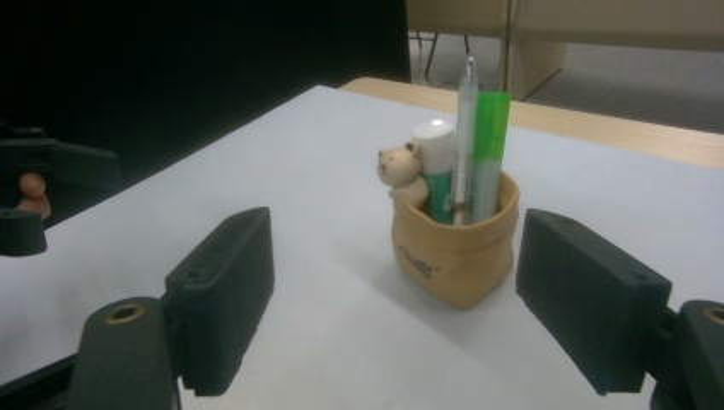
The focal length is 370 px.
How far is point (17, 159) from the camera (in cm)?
22.9
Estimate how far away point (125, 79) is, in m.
0.730
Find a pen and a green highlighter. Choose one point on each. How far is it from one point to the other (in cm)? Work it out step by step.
Pen: at (468, 79), depth ~ 21.1 cm
Green highlighter: at (494, 101), depth ~ 21.8 cm
Gap across the image ~ 2.0 cm
Depth gap = 21.8 - 21.1 = 0.7 cm
Total distance = sqrt(gap across the image**2 + depth gap**2) = sqrt(2.0**2 + 0.7**2) = 2.1 cm
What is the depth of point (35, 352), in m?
0.289
